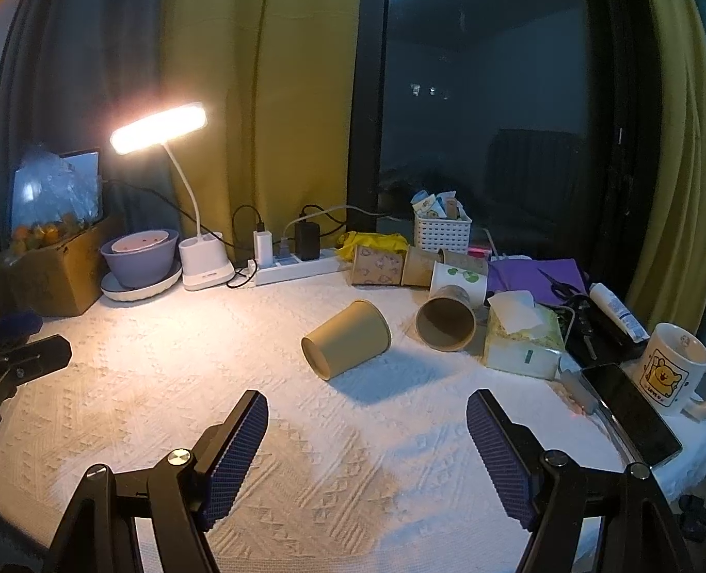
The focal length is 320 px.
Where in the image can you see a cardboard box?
[57, 275]

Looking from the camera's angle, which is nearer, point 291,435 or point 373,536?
point 373,536

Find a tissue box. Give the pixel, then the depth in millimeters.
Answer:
(522, 339), 310 millimeters

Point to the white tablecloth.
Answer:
[319,459]

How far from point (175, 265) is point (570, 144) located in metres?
1.140

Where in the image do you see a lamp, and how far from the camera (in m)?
(204,264), 0.547 m

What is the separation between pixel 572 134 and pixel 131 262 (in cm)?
121.0

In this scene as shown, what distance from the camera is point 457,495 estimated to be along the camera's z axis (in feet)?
0.668

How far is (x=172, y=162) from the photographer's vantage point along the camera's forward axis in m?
0.504

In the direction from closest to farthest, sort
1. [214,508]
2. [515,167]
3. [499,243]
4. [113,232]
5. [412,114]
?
[214,508] → [113,232] → [412,114] → [515,167] → [499,243]

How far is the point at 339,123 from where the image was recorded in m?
0.566

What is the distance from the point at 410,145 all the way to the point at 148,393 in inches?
27.04

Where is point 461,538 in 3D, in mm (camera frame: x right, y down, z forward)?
(78, 183, 168)

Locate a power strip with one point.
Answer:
(299,269)

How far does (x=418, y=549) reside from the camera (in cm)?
16.3

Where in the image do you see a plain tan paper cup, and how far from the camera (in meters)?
(346, 339), 0.322 meters

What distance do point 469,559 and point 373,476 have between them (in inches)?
4.11

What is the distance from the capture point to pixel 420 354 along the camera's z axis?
1.221 feet

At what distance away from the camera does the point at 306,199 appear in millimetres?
613

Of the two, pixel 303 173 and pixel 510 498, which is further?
pixel 303 173

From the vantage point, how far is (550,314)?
369 mm

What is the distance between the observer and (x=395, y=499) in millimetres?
203

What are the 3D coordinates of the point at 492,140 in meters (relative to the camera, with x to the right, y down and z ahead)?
(0.357, -0.389, 0.712)
